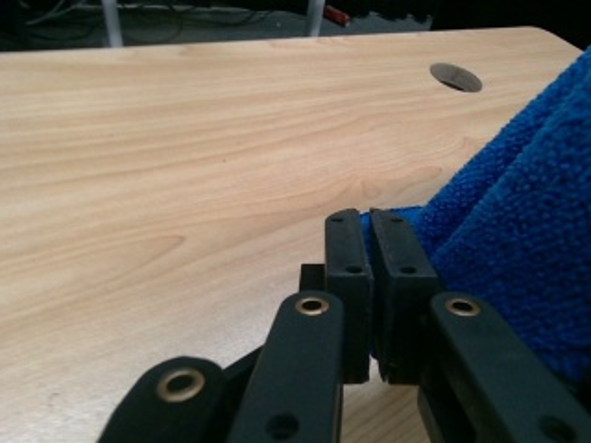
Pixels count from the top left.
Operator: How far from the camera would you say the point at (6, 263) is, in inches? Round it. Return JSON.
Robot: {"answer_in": 6}
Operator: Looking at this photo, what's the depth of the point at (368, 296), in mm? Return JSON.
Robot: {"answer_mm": 78}
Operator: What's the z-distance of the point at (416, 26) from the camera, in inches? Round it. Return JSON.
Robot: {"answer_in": 91}
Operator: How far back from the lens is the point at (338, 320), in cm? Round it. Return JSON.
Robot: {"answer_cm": 7}
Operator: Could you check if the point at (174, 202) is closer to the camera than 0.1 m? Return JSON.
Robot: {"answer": false}
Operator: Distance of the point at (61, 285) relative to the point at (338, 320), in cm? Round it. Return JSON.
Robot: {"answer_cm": 14}
